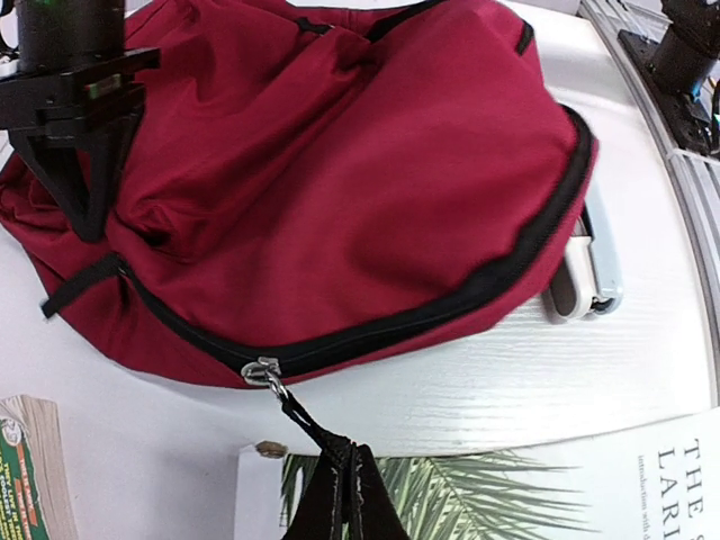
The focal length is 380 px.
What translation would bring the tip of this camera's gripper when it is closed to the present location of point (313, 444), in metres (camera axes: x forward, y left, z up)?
(0.085, 0.019, -0.040)

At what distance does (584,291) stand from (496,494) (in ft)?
0.372

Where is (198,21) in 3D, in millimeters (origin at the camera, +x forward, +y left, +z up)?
(248, 121, 192)

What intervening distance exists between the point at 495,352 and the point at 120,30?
0.252m

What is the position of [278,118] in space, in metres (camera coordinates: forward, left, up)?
(0.222, 0.044, 0.089)

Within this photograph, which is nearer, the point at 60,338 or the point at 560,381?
the point at 560,381

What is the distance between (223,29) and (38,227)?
0.659ft

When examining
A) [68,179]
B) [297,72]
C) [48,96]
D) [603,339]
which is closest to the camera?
[48,96]

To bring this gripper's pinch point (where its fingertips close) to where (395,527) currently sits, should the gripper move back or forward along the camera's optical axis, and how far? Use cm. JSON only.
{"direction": "back", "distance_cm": 3.6}

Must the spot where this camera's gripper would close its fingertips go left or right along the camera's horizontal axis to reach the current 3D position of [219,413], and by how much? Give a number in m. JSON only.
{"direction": "left", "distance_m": 0.071}

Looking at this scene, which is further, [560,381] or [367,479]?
[560,381]

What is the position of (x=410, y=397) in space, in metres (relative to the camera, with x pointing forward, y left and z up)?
(0.187, -0.031, -0.069)

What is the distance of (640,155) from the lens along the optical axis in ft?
0.843

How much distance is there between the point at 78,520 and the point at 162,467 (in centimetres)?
7.8

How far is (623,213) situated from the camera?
231 millimetres

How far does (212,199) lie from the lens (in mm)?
219

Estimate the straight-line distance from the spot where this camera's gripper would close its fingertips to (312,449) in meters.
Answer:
0.096

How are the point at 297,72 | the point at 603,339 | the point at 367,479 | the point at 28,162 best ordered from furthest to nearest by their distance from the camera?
the point at 297,72
the point at 603,339
the point at 28,162
the point at 367,479

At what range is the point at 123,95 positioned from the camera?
0.145 m

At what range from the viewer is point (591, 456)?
0.438 feet

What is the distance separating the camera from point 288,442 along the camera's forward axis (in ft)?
0.591

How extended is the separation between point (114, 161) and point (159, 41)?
16.6 cm

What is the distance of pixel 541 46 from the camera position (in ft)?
1.081

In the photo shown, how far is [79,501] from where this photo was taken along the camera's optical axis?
0.161 metres

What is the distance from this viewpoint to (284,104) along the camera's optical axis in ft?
0.740

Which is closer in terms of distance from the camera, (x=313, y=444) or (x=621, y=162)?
(x=313, y=444)

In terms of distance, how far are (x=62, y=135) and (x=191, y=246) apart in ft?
0.337
